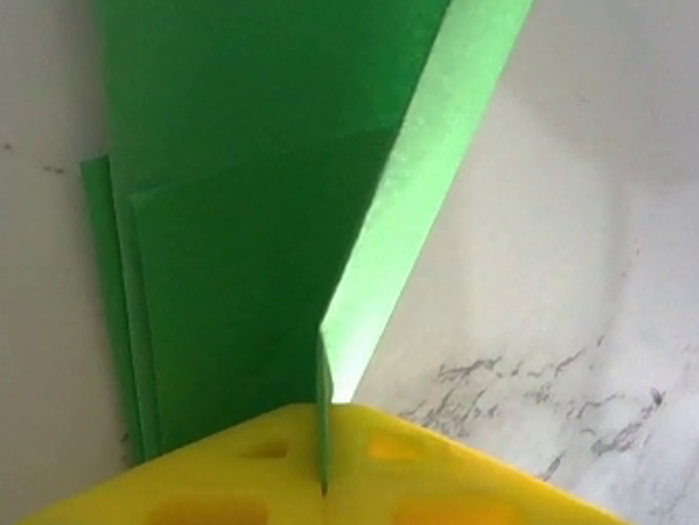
(1) what depth is the point at (434, 287) at
A) 17 centimetres
B) 11 centimetres
Solution: B) 11 centimetres
(2) Along the viewing direction, how far away is the point at (106, 496)?
A) 11 centimetres
B) 7 centimetres
Solution: B) 7 centimetres
(3) Estimate how far the point at (330, 505) lies from the point at (233, 494) in the physical scene. Report lengths in cm. No need to be exact.
Solution: 1 centimetre
(4) Can you see whether the point at (349, 314) or the point at (233, 494) is farther from the camera?
A) the point at (349, 314)
B) the point at (233, 494)
Solution: A) the point at (349, 314)
(5) Ranking the point at (324, 160) and the point at (330, 505) by distance from the camera, which comes out farther?
A) the point at (330, 505)
B) the point at (324, 160)
Solution: B) the point at (324, 160)
(6) The point at (106, 496) is how far from the point at (349, 314)?
A) 2 centimetres
B) 4 centimetres
Solution: B) 4 centimetres
(7) depth from camera for the point at (146, 376)
A) 16 centimetres
B) 33 centimetres
C) 4 centimetres
D) 8 centimetres
Solution: D) 8 centimetres
(8) How far apart, point to point, are the point at (146, 376) and the point at (324, 160), in cm? No need to be exact.
Solution: 3 centimetres
